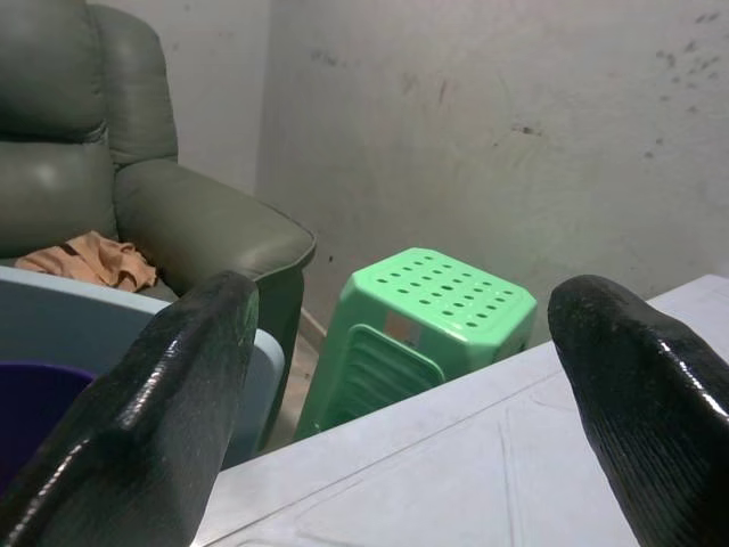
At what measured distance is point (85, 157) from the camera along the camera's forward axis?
1.008 metres

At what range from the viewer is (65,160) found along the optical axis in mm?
979

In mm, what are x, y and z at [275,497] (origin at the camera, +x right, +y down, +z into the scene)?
(-35, 95, 187)

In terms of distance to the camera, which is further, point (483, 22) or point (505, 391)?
point (483, 22)

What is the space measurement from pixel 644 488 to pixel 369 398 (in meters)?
0.700

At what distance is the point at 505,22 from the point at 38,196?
0.981 m

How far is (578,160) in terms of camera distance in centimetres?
81.5

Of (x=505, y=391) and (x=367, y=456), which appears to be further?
(x=505, y=391)

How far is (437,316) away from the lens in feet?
2.210

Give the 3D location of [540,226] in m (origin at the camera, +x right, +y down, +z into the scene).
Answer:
(0.333, -0.072, 0.860)

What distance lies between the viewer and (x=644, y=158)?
0.761 metres

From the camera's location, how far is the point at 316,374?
804 millimetres

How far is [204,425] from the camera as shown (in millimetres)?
71

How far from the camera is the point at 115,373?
0.205ft

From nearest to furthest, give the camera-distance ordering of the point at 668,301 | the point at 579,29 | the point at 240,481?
the point at 240,481, the point at 668,301, the point at 579,29

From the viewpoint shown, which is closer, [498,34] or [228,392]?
[228,392]

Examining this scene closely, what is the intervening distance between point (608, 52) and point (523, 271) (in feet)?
1.324

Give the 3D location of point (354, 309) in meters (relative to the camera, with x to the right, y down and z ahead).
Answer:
(-0.012, 0.070, 0.730)

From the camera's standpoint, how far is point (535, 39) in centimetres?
83.9

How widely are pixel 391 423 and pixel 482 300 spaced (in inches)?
21.04

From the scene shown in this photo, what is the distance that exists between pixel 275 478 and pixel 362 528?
0.042 meters

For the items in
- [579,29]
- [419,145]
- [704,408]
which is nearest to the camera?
[704,408]

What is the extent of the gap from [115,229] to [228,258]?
38.3 cm
